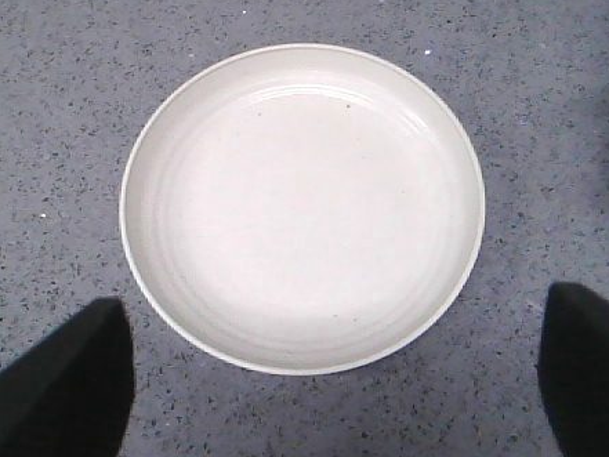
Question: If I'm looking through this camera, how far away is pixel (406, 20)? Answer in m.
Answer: Pixel (406, 20) sits about 0.446 metres away.

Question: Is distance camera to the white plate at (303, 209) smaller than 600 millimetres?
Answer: Yes.

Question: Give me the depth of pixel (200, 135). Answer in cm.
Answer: It's about 39.8 centimetres away.

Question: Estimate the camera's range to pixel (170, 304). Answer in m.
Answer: Depth: 0.348 metres.

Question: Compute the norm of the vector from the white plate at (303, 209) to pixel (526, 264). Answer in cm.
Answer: Around 12.6 centimetres.

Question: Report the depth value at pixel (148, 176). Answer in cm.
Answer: 38.0 centimetres, roughly.

